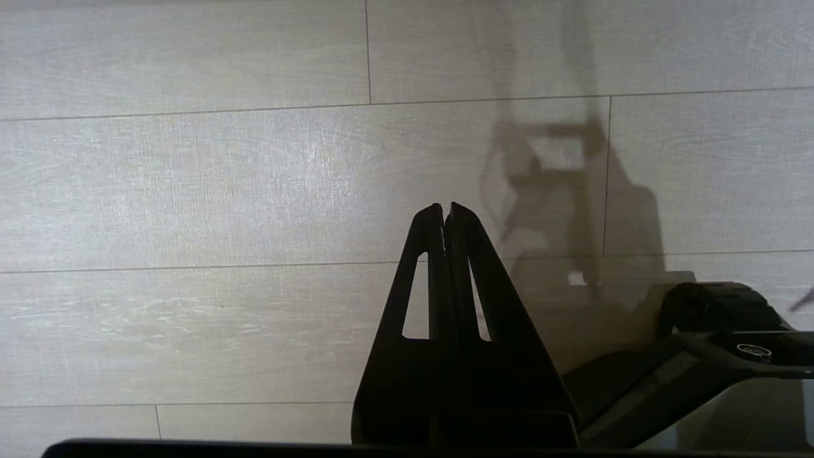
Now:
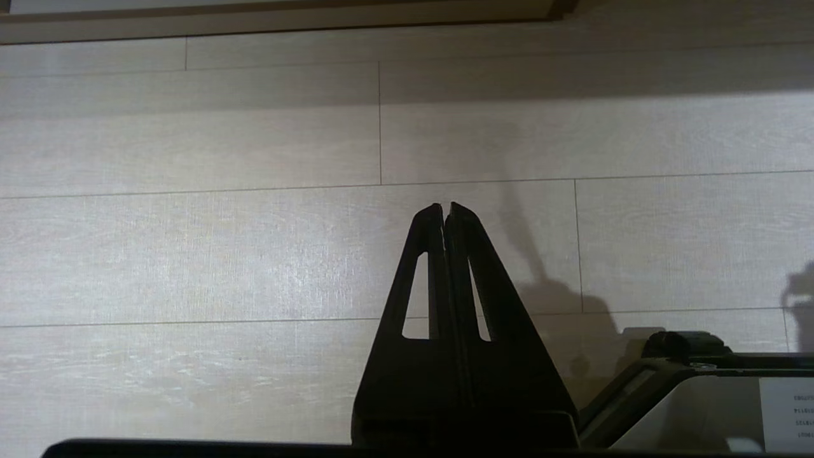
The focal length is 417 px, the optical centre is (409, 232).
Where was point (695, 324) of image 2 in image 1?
[728, 268]
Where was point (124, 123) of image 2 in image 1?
[32, 21]
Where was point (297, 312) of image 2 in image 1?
[280, 257]
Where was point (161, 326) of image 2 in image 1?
[130, 273]
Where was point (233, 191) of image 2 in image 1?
[189, 113]
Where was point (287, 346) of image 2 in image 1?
[272, 293]
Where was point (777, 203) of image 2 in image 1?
out of view
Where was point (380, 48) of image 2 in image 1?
out of view
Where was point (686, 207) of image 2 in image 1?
[744, 132]
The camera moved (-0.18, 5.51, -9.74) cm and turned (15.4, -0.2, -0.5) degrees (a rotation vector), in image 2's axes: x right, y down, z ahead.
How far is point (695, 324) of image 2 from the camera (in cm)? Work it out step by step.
Match in image 1: (728, 268)
Lens distortion: small
With the camera's turn undone = (728, 268) rotated by (-15.4, 0.2, 0.5) degrees = (750, 390)
Disparity in y = 390 - 324 = 66 px
Pixels from centre = 390 - 232 = 158 px
Depth = (focal length · move down - pixels from centre · move ahead) / disparity = (417 · 5.51 - 158 · (-9.74)) / 66 = (2297.67 - (-1538.92)) / 66 = 3836.59 / 66 = 58.1 cm
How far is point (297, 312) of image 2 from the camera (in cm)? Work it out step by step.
Match in image 1: (280, 257)
Lens distortion: small
With the camera's turn undone = (280, 257) rotated by (-15.4, 0.2, 0.5) degrees = (274, 373)
Disparity in y = 373 - 312 = 61 px
Pixels from centre = 373 - 232 = 141 px
Depth = (focal length · move down - pixels from centre · move ahead) / disparity = (417 · 5.51 - 141 · (-9.74)) / 61 = (2297.67 - (-1373.34)) / 61 = 3671.01 / 61 = 60.2 cm
